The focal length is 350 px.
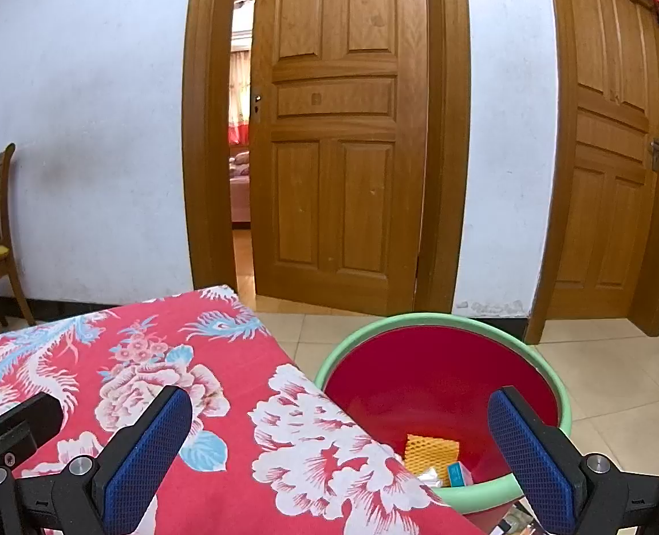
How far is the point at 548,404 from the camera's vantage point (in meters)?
0.273

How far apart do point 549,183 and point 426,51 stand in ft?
2.251

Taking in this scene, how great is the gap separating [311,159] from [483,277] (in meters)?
0.851

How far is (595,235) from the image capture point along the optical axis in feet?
4.417

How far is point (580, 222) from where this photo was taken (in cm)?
133.4

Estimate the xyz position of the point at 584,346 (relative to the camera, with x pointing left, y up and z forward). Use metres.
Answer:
(-1.140, -0.340, 1.257)

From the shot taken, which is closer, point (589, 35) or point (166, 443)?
point (166, 443)

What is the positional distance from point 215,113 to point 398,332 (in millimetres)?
1120

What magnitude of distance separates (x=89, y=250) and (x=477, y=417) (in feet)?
5.049

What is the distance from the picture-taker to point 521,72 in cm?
96.8

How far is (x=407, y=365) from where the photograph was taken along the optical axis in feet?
1.325

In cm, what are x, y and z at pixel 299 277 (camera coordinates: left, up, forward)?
(13.9, -4.8, 165.5)

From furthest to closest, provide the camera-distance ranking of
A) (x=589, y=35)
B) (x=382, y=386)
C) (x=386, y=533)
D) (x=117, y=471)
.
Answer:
(x=589, y=35) > (x=382, y=386) > (x=386, y=533) > (x=117, y=471)

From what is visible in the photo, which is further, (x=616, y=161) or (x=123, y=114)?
(x=616, y=161)

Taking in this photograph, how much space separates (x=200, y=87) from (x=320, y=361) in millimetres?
1062

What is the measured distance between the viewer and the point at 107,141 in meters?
1.119

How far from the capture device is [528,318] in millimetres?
1274

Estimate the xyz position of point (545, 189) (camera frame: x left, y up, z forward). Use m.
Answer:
(-0.786, 0.297, 1.104)

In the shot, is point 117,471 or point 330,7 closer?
point 117,471

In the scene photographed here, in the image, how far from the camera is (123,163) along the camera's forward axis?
1149 millimetres

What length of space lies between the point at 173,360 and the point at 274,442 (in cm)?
14.2

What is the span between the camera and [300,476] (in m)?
0.186

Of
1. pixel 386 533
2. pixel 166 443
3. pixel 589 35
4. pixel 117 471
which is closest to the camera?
pixel 117 471
